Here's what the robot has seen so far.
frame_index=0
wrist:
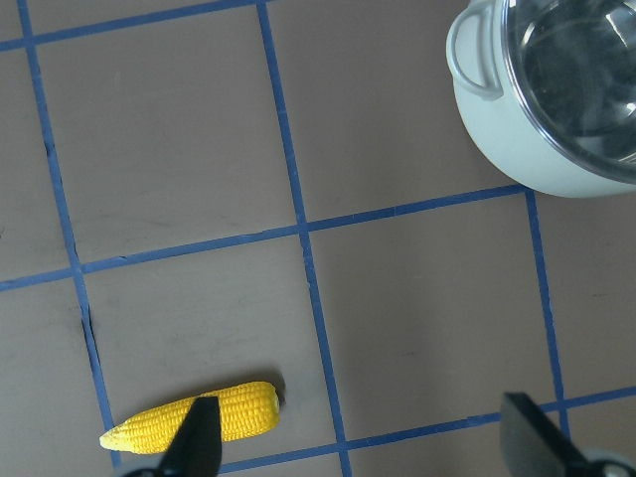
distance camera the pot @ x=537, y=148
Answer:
The camera is 0.362 m from the pot @ x=537, y=148.
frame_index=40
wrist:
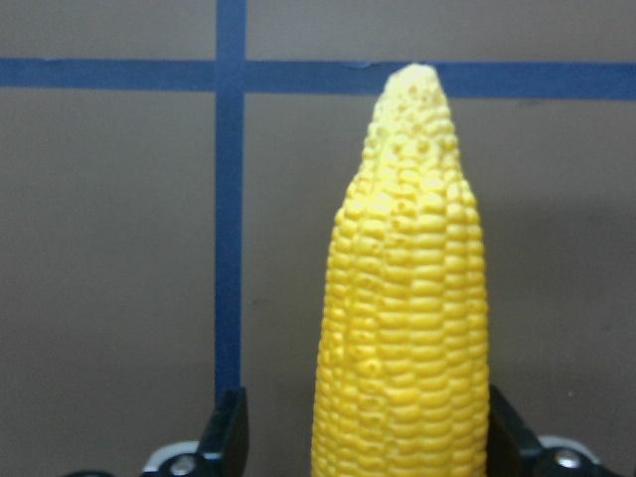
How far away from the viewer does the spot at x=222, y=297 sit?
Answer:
Roughly 0.160 m.
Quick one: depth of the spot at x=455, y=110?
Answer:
That's 0.136 m.
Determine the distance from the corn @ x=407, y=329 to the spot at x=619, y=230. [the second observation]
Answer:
It's about 0.073 m.
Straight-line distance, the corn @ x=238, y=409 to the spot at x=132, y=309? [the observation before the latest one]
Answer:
0.152 m or so.
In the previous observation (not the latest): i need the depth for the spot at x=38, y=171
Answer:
0.469 m, roughly.
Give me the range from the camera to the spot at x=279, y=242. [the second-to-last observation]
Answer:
The spot at x=279, y=242 sits about 0.476 m away.
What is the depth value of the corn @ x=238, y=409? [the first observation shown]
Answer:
0.441 m or so.
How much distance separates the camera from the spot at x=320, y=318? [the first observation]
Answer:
0.481 m or so.
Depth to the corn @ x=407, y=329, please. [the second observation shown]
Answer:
Somewhere near 0.112 m.
